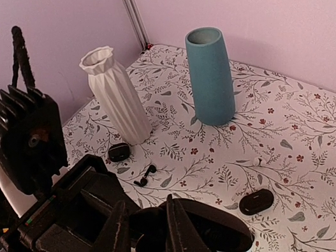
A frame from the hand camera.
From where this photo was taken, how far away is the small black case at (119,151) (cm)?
The depth is 49.9cm.
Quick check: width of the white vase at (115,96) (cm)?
7.8cm wide.
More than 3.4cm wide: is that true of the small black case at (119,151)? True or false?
True
